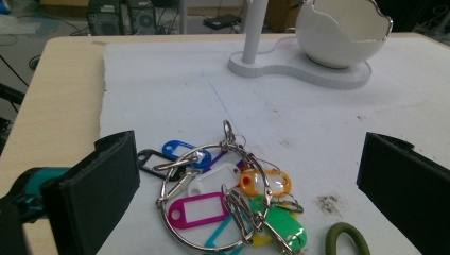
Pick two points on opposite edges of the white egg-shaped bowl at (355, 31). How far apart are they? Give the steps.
Real size ≈ 13.1 cm
Opposite edges: (296, 34), (387, 34)
Size in the image = 387 - 296 = 91 px
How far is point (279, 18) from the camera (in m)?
2.341
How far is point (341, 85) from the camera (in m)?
0.347
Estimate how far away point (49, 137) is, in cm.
23.1
